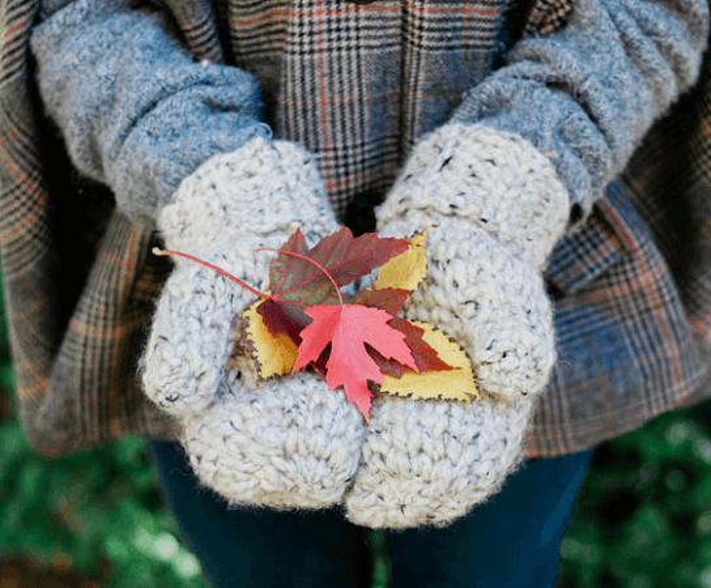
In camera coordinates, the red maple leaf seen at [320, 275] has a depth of 63.5 cm.
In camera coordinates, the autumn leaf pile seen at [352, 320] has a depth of 62.3 cm.
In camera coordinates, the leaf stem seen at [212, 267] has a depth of 61.2 cm.
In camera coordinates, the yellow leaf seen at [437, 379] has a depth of 61.5 cm.
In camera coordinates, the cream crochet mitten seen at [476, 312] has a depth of 61.6 cm.
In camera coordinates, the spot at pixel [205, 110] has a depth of 69.6 cm.
